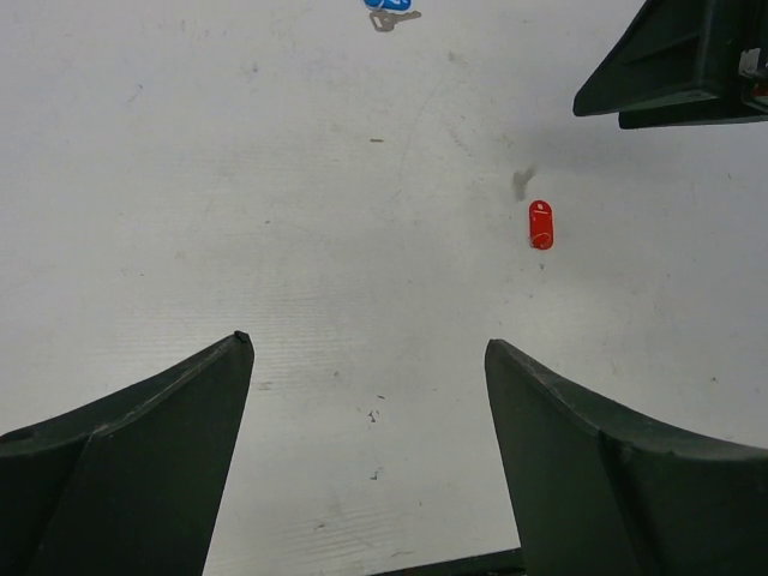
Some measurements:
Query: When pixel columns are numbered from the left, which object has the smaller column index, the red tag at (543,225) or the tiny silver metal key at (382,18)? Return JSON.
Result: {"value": "the tiny silver metal key"}
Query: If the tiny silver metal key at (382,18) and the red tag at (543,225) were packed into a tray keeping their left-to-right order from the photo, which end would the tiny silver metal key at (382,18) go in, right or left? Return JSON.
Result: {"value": "left"}
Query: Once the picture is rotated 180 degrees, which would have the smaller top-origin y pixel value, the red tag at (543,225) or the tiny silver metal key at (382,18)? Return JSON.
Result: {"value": "the red tag"}
